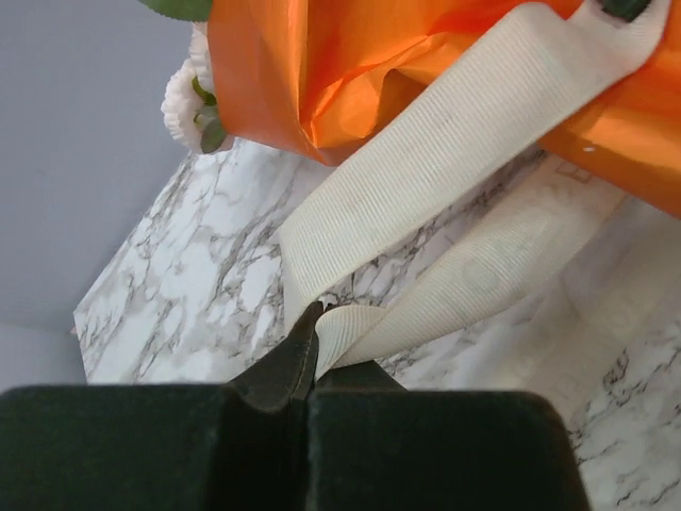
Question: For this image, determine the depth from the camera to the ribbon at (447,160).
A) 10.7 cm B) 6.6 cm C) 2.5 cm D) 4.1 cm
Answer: A)

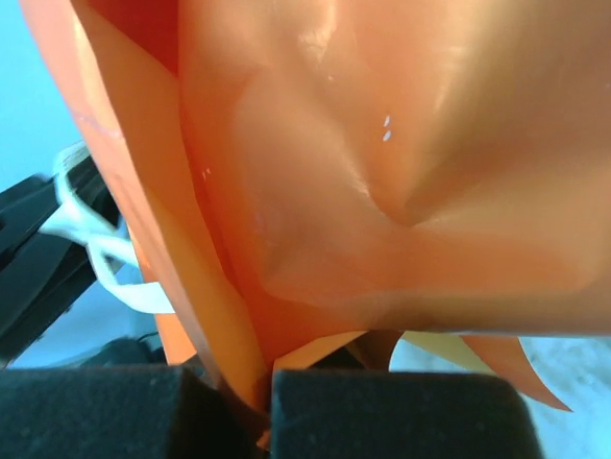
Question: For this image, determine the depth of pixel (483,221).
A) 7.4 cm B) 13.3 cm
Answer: A)

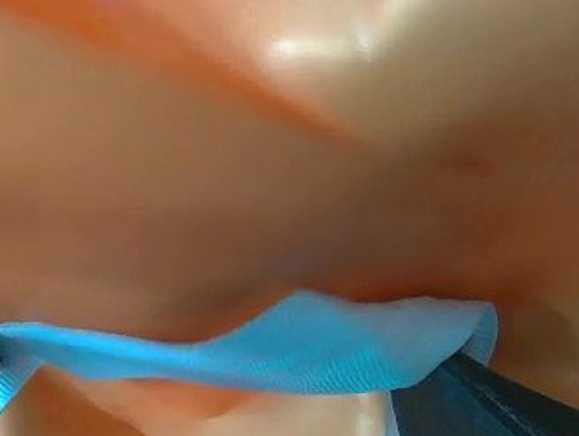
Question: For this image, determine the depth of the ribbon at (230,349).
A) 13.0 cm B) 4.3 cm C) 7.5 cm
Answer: A)

